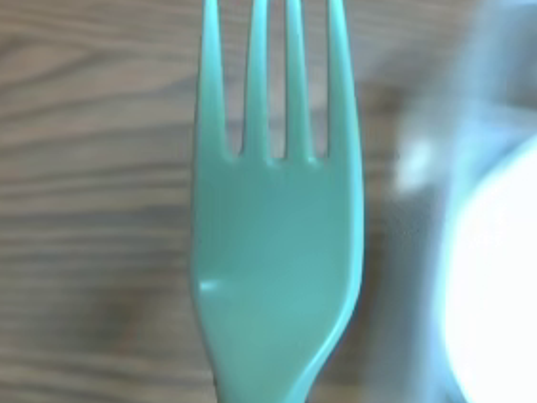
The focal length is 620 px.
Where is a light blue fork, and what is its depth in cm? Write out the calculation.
Location: (277, 208)
Endpoints: (191, 269), (360, 269)
Size in the image = 360 - 191 = 169 px
Real size: about 2.6 cm
Distance = focal length * real size / size in the image = 620 * 2.6 / 169 = 9.5 cm
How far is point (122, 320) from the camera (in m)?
0.24
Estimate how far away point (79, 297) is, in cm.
24.2
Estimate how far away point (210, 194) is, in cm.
9.6
